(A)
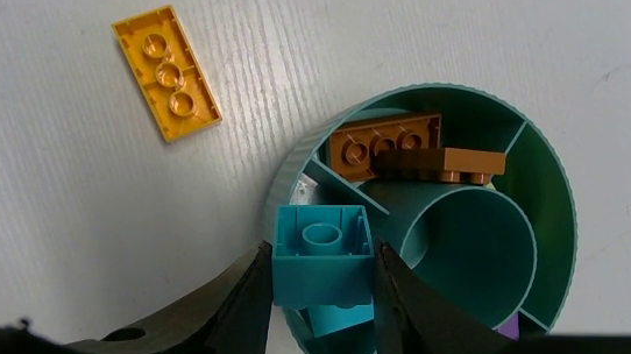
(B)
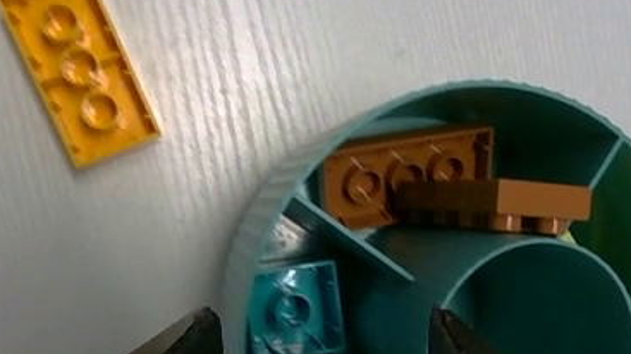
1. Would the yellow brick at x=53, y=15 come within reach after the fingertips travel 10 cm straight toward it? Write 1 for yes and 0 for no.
0
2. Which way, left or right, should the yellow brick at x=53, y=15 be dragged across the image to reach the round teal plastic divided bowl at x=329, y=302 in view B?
right
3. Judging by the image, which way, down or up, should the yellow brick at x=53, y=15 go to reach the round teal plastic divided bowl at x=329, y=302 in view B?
down
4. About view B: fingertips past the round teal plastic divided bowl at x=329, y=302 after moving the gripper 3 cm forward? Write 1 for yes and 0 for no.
0
